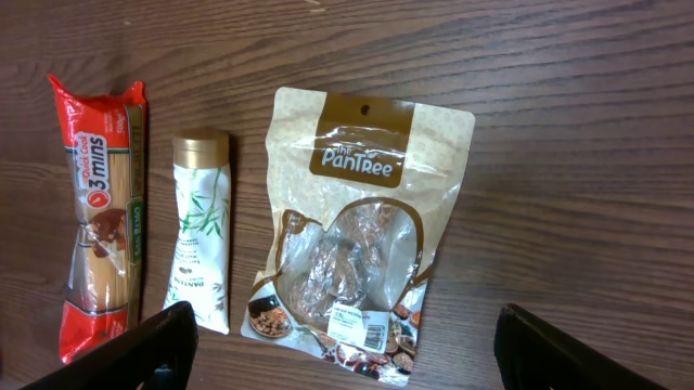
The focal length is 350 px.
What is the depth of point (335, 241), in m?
0.287
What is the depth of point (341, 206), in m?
0.275
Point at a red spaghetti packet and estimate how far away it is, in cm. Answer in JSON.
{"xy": [102, 119], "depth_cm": 33.2}
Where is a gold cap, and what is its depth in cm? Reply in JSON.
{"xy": [201, 144], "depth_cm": 29.7}
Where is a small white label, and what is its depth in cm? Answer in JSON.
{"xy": [358, 328], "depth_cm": 28.6}
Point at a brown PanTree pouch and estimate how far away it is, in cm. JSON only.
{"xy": [367, 153], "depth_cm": 26.4}
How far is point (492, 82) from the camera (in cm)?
24.6
